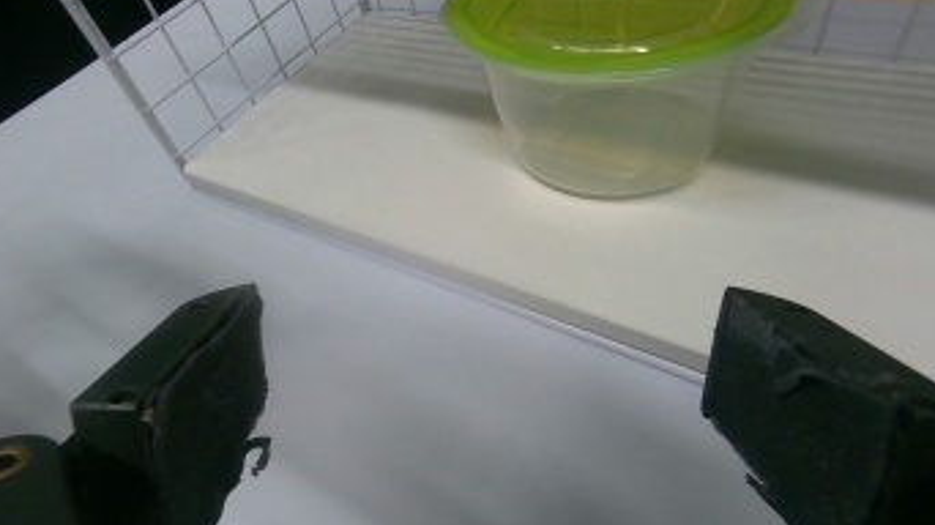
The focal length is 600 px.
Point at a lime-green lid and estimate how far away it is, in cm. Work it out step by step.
Position in the image: (586, 20)
Edges: (446, 20), (783, 20)
Size in pixels = 783 − 446 = 337 px
Real size ≈ 9.4 cm
Depth = focal length × real size / size in pixels = 600 × 9.4 / 337 = 16.7 cm
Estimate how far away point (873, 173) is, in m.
0.191
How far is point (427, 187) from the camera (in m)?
0.238
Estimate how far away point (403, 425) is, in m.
0.189
